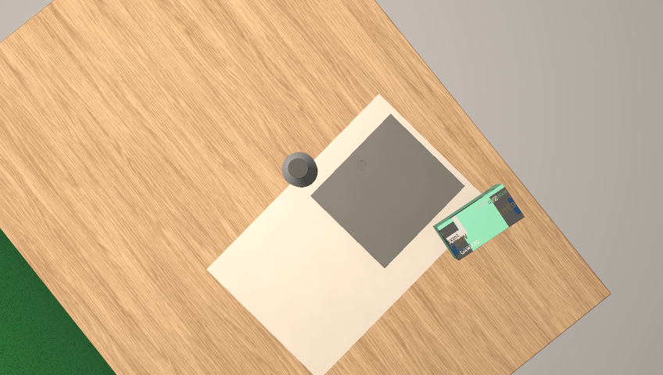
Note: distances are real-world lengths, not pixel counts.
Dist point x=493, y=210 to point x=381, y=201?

182 mm

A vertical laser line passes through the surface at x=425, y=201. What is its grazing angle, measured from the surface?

90°

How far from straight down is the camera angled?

1°

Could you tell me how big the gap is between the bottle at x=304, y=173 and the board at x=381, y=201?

12 mm

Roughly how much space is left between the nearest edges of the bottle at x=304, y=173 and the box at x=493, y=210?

211 mm

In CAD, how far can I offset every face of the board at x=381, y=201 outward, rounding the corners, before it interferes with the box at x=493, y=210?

10 mm

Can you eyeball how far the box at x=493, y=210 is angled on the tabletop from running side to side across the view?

34°

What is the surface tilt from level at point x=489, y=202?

0°

